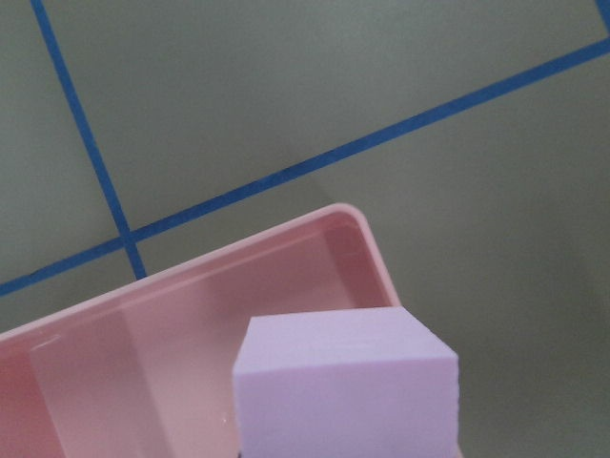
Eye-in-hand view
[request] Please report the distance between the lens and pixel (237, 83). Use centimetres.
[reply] Looks like 34.5 centimetres.
